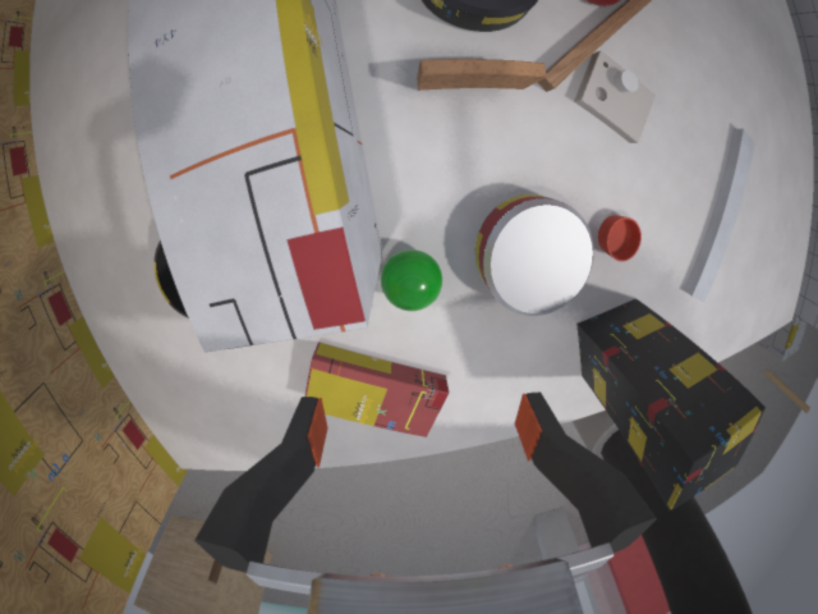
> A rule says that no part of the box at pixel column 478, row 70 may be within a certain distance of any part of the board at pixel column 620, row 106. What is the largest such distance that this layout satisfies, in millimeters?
42 mm.
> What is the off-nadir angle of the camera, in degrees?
25 degrees.
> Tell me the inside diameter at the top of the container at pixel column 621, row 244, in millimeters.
34 mm.
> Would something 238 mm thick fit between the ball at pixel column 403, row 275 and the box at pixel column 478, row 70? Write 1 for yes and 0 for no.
0
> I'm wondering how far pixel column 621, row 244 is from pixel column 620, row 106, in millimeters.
114 mm.
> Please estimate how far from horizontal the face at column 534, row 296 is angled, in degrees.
0 degrees.
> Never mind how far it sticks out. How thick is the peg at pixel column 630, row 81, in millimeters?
17 mm.
